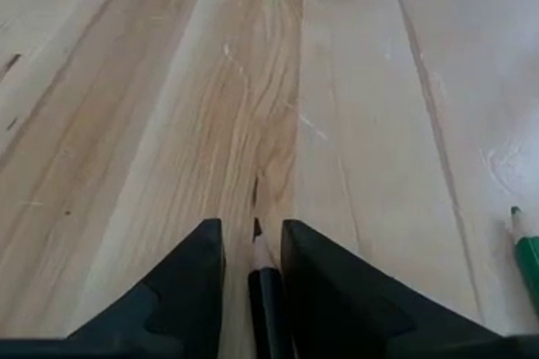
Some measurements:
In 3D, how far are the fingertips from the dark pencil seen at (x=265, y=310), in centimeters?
I'd put it at 1.6 centimeters.
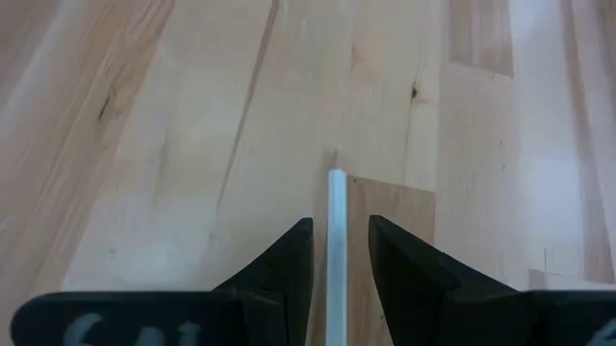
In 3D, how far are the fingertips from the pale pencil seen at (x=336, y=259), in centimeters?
I'd put it at 1.5 centimeters.
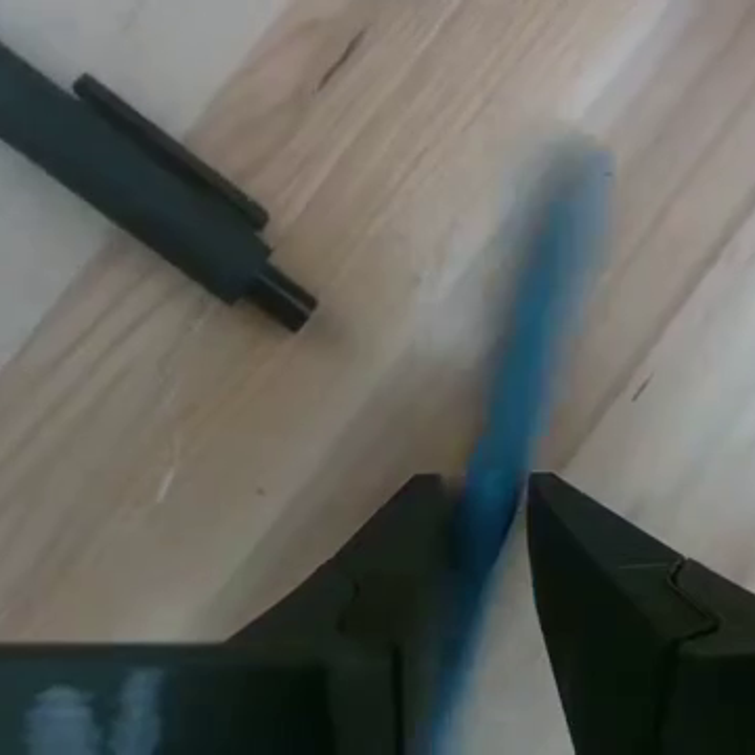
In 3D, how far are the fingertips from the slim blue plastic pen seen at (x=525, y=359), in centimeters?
I'd put it at 2.3 centimeters.
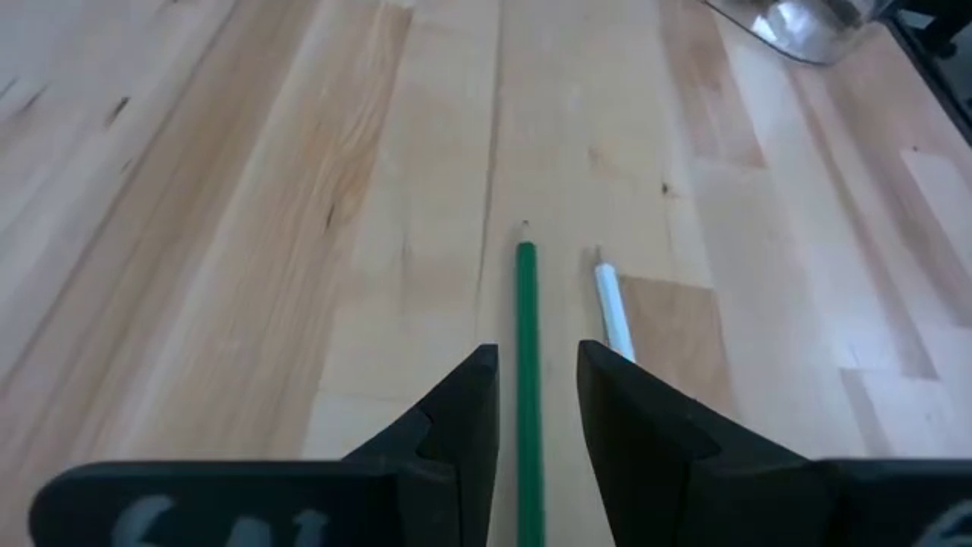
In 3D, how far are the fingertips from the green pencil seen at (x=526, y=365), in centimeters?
I'd put it at 4.3 centimeters.
